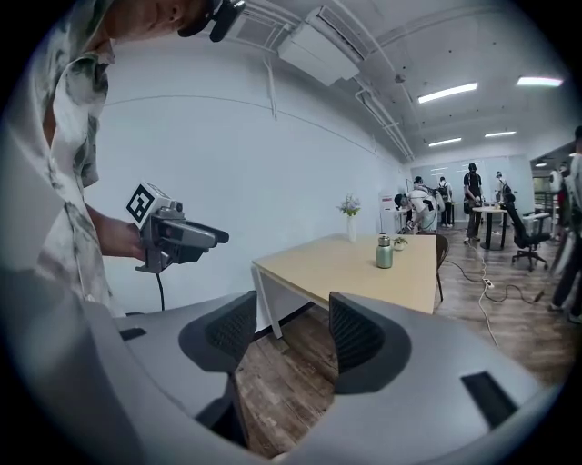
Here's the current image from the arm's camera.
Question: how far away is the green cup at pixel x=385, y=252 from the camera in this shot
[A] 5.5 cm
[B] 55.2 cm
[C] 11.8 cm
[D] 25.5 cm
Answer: B

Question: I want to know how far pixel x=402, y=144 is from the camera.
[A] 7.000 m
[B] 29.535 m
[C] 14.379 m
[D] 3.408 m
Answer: D

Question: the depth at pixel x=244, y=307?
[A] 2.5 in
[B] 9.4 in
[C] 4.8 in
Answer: A

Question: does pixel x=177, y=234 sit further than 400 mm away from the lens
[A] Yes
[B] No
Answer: B

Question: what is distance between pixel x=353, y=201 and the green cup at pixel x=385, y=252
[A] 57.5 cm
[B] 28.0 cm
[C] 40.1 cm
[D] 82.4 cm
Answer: A

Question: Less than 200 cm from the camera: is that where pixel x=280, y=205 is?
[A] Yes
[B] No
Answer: A

